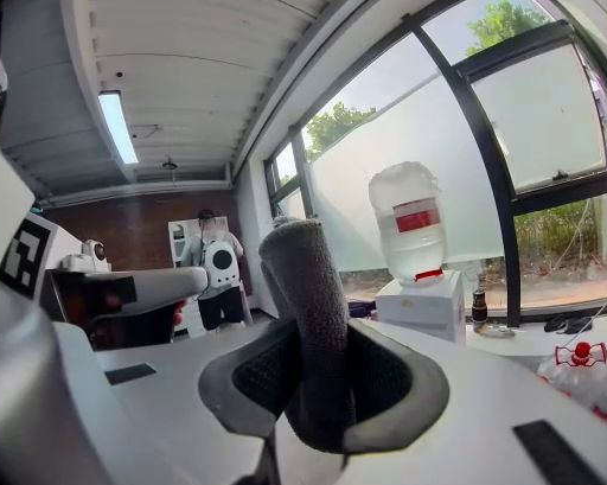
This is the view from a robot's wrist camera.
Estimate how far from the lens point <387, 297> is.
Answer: 2.1 ft, roughly.
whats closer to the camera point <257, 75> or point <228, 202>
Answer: Point <257, 75> sits closer.
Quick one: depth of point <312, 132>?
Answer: 6.0 ft, roughly.
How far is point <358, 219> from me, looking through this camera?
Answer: Point <358, 219> sits about 5.1 ft away.
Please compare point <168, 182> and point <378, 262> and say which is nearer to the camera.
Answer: That's point <378, 262>.
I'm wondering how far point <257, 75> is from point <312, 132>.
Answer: ~2.8 ft
